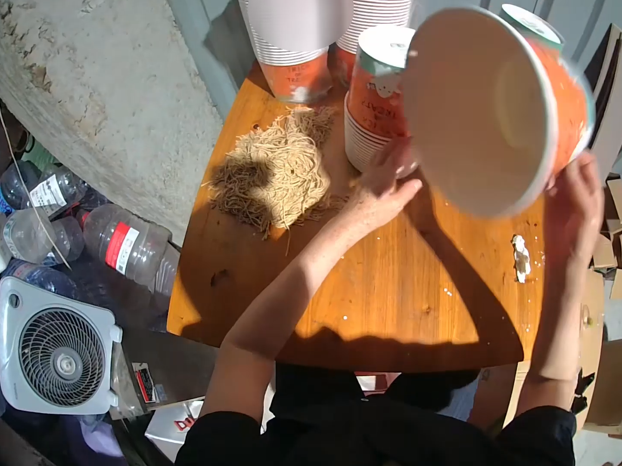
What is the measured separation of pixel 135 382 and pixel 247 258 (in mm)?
488

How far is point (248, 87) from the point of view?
646 millimetres

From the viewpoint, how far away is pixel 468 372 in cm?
37.9

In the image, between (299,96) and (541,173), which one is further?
(299,96)

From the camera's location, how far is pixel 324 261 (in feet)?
1.116

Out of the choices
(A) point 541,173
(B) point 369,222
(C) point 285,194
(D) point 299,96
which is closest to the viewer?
(A) point 541,173

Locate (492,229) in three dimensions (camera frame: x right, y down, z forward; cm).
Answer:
(35.8, -0.2, 43.4)

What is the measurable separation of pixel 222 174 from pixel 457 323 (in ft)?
1.791

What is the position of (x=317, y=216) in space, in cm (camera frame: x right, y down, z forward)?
(1.2, -3.1, 49.1)

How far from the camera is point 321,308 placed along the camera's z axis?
16.97 inches

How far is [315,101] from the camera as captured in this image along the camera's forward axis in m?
0.588

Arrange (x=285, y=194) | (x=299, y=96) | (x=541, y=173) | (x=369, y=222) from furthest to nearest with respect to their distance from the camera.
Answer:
(x=299, y=96) → (x=285, y=194) → (x=369, y=222) → (x=541, y=173)

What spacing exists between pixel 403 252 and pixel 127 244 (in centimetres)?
84.2

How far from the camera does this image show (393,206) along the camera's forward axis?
13.31 inches

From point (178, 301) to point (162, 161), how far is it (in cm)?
49.0

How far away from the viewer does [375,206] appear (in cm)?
33.4

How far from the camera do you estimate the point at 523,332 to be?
1.166 ft

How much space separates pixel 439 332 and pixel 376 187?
0.273 metres

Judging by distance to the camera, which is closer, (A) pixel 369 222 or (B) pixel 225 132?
(A) pixel 369 222

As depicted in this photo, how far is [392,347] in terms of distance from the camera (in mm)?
394

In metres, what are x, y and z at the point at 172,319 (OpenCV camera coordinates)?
(-0.267, 0.169, 0.440)

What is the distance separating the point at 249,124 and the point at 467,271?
0.581 meters
